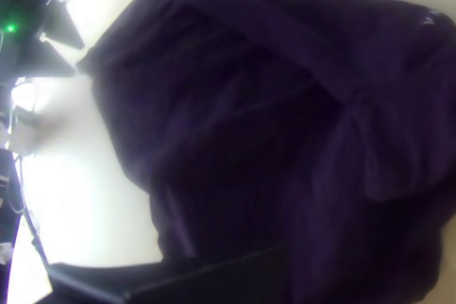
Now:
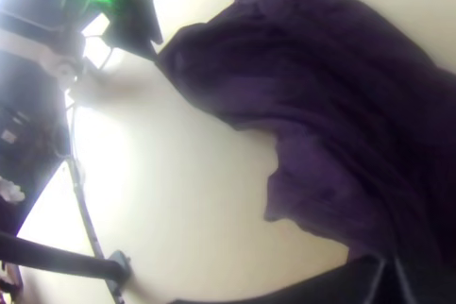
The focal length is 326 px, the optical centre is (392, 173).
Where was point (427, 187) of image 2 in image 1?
[360, 150]
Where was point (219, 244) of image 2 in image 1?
hidden
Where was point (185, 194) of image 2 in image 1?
[120, 217]
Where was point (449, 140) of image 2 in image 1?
[379, 82]
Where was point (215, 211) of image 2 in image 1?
[148, 229]
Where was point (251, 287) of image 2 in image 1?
out of view
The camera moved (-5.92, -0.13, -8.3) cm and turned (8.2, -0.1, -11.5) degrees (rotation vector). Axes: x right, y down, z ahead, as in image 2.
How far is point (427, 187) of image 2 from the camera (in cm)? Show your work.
Match in image 1: (360, 150)
Lens distortion: small
With the camera's turn undone = (360, 150) rotated by (-8.2, 0.1, 11.5) degrees = (361, 191)
Shift in x = 361 - 427 = -66 px
Pixels from centre = 361 - 392 = -31 px
Depth = (focal length * move right - pixels from centre * move ahead) / shift = (326 * (-5.92) - (-31) * (-8.3)) / (-66) = (-1929.92 - 257.3) / (-66) = -2187.22 / (-66) = 33.1 cm
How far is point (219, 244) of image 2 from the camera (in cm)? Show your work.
Match in image 1: hidden, so can't triangulate
Depth ~ 33.5 cm
